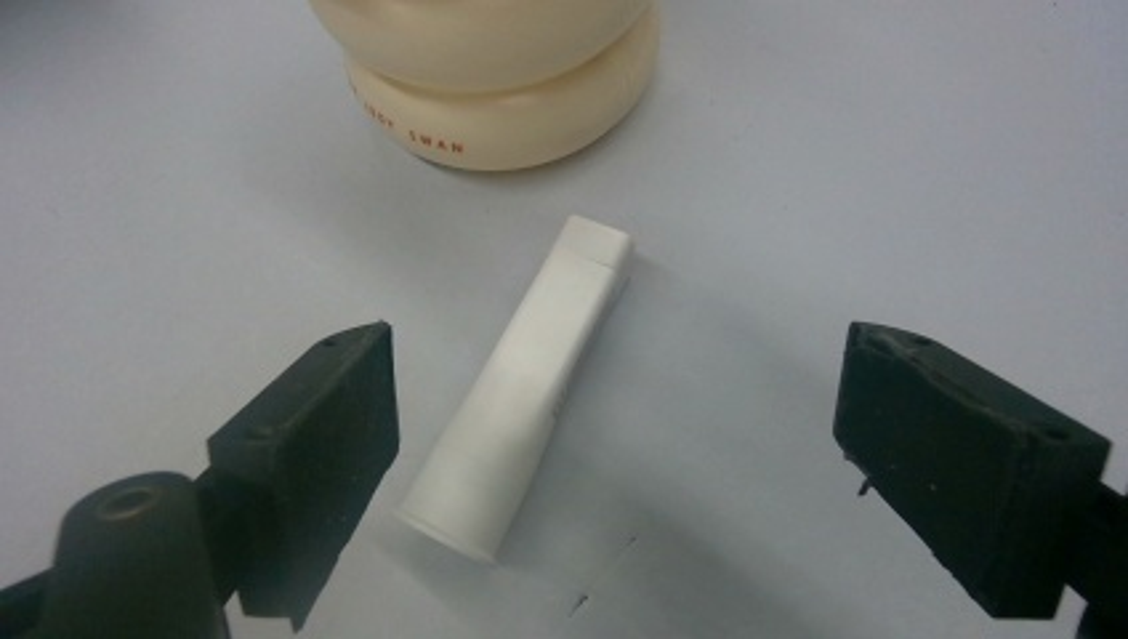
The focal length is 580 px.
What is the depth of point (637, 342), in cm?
16.0
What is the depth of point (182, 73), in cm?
22.2
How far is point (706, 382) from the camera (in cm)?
15.3
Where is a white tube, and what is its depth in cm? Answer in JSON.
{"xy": [522, 387], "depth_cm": 13.4}
